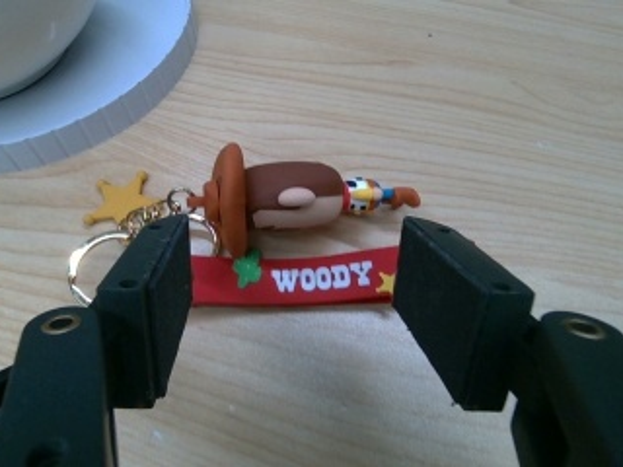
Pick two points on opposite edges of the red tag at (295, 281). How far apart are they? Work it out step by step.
True size ≈ 1.5 cm
Endpoints: (295, 259), (296, 304)
Size in pixels = √((296 - 295)² + (304 - 259)²) = 45 px
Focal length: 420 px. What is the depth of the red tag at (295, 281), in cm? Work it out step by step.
Distance = focal length · true size / size in pixels = 420 · 1.5 / 45 = 14.0 cm
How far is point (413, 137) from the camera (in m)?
0.174
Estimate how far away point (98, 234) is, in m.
0.158
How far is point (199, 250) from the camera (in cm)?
15.2
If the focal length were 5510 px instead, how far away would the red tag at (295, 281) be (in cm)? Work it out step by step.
Distance = focal length · true size / size in pixels = 5510 · 1.5 / 45 = 183.7 cm
